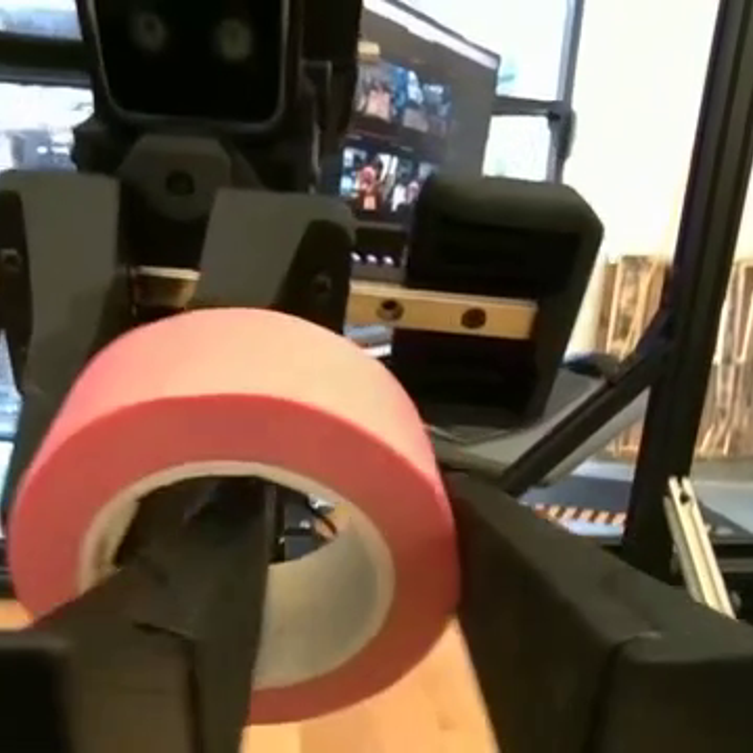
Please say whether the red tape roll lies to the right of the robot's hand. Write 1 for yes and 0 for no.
0
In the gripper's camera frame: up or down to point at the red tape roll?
Up.
